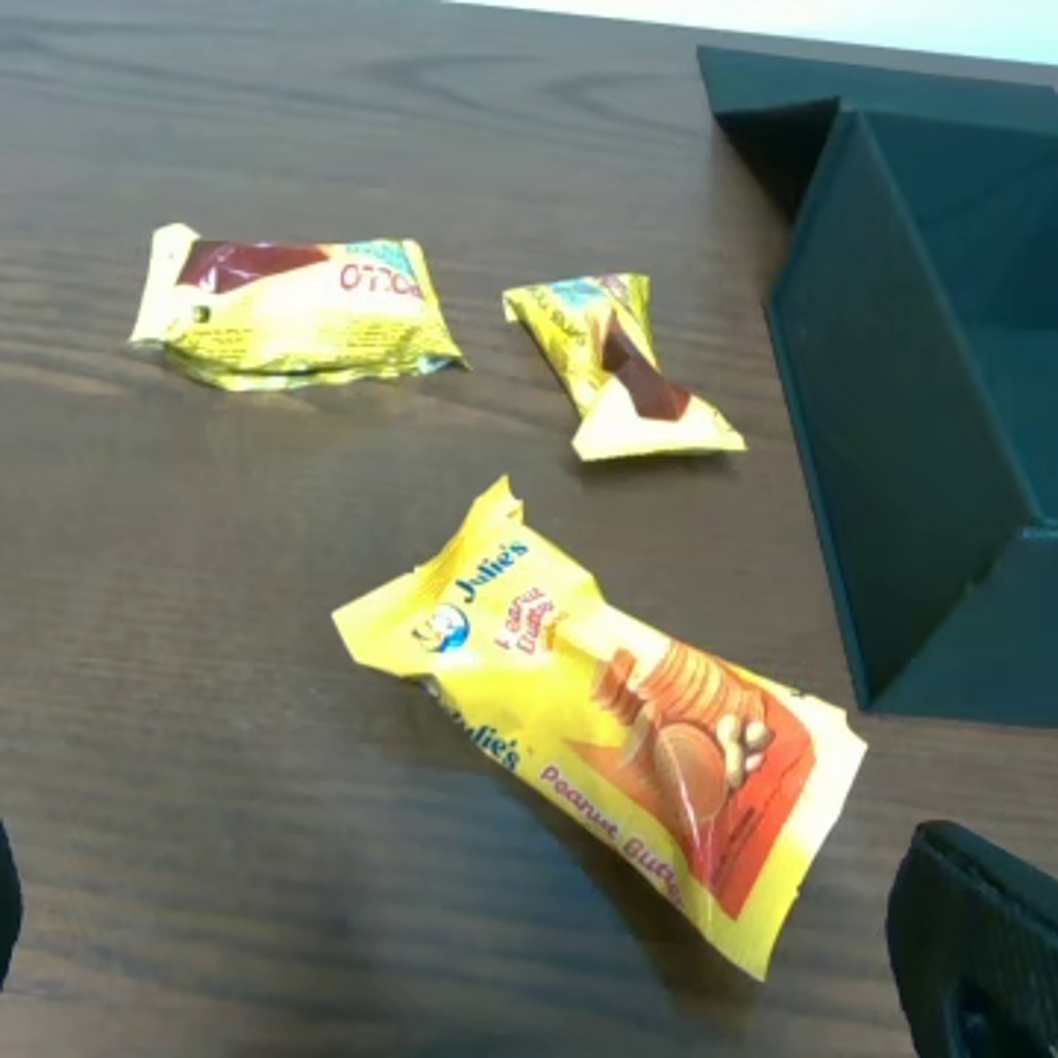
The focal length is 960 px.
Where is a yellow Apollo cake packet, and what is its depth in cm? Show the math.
Position in the image: (268, 312)
Opposite edges: (142, 302), (441, 324)
Size in pixels = √((441 - 142)² + (324 - 302)²) = 300 px
True size ≈ 9.5 cm
Distance from the camera = focal length × true size / size in pixels = 960 × 9.5 / 300 = 30.4 cm
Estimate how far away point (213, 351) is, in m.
0.300
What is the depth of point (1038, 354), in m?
0.359
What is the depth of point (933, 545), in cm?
23.0
